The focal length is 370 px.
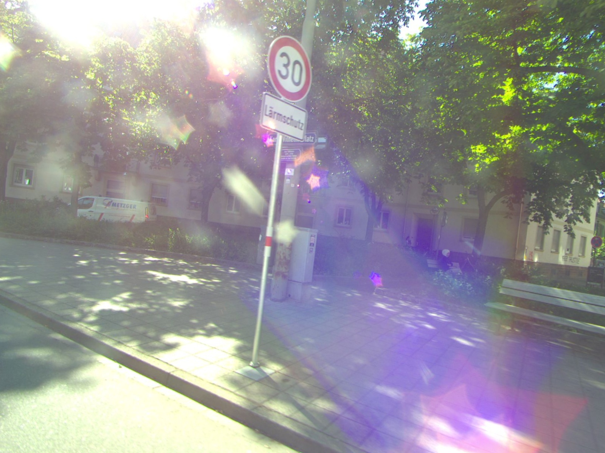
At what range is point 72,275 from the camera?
7.65 meters

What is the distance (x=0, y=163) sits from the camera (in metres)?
25.4

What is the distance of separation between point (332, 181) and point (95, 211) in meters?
14.3

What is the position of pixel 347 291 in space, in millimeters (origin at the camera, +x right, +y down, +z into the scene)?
(1023, 1413, 8316)

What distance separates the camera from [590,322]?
18.7 ft

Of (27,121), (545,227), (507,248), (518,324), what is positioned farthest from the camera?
(507,248)

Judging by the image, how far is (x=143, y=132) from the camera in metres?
16.2

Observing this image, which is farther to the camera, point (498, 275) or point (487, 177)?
point (498, 275)

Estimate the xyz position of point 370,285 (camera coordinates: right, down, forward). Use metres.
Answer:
(1.84, 1.55, 9.94)

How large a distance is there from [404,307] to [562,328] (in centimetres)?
270

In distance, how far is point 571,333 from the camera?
5746mm

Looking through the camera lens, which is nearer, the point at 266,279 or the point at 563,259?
the point at 266,279

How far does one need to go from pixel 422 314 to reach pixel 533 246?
72.1 ft

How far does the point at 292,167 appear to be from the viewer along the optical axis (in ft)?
22.2

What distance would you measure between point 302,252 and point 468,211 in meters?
22.4

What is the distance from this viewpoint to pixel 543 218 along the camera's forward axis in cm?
2469

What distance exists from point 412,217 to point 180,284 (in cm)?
2305

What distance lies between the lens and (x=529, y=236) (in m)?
23.7

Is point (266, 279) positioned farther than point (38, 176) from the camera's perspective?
No

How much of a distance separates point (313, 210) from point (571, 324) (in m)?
31.9

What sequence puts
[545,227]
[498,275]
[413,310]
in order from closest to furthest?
1. [413,310]
2. [498,275]
3. [545,227]

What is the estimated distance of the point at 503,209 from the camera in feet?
80.5

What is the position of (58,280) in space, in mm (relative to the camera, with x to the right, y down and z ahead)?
(-4393, 944, 7047)
